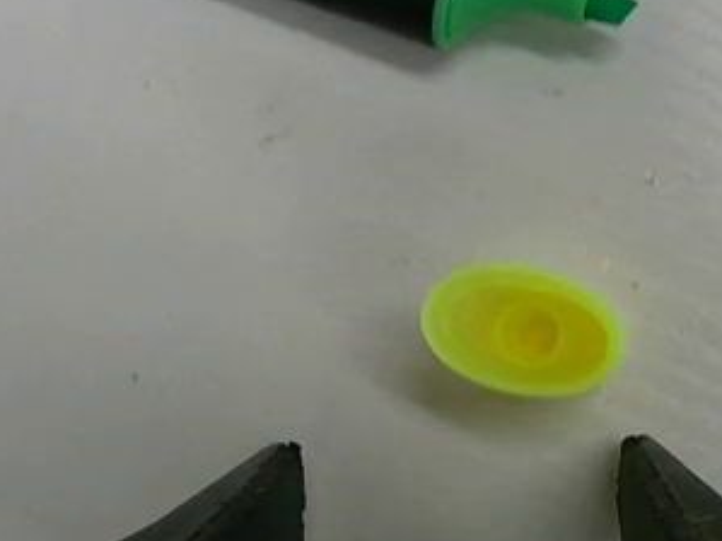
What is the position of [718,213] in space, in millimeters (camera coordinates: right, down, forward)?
(56, -9, 145)

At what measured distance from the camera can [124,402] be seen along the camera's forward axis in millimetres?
170

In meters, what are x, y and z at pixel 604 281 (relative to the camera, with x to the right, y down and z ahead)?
(0.039, 0.002, 0.149)

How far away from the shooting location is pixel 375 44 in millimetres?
163

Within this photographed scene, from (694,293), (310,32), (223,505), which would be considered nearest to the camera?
(223,505)

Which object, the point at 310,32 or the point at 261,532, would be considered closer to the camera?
the point at 261,532

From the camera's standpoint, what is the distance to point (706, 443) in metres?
0.143

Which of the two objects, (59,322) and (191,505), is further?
(59,322)

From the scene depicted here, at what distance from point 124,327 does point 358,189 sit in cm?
4.8

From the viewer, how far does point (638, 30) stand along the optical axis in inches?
5.96

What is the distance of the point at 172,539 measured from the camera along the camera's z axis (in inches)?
4.10

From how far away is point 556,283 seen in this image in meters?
0.149

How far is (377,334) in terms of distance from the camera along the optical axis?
6.26 inches

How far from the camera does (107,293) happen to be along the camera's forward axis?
6.81 inches

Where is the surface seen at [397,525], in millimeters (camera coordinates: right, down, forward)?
(6, 42, 155)

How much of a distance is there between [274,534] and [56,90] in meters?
0.094

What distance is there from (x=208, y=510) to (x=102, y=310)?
0.222 feet

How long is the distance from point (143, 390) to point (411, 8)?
0.078 meters

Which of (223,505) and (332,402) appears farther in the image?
(332,402)

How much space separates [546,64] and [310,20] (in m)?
0.041

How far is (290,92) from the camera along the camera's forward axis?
167mm

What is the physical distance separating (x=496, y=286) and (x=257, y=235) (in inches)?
1.70

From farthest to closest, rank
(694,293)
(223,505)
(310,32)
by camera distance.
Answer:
(310,32) → (694,293) → (223,505)
